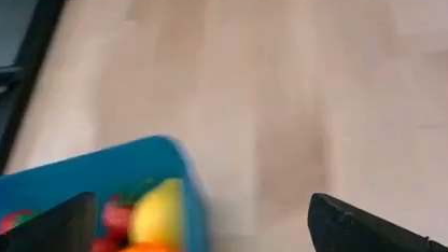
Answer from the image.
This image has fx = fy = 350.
Is the statement 'the blue tupperware located at (x=111, y=170) is to the right of the gripper, as the camera sees it' true or false?
(a) true (b) false
=> b
Holding the gripper still, which way must the blue tupperware located at (x=111, y=170) be shifted, left or right as the camera sees it, to end up at the gripper?
(a) left (b) right
=> b
